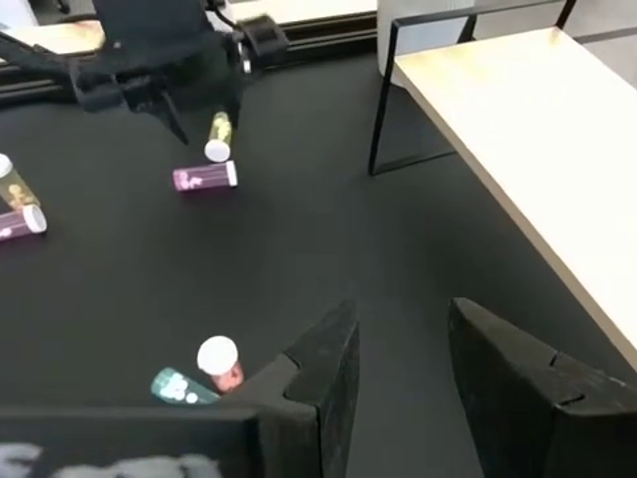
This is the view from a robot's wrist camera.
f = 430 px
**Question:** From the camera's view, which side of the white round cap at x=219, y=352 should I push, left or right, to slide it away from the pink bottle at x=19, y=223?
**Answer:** left

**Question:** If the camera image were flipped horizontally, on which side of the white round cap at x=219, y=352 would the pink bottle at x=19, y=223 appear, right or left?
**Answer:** right

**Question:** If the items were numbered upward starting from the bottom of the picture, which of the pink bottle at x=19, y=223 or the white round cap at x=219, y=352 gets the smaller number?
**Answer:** the white round cap

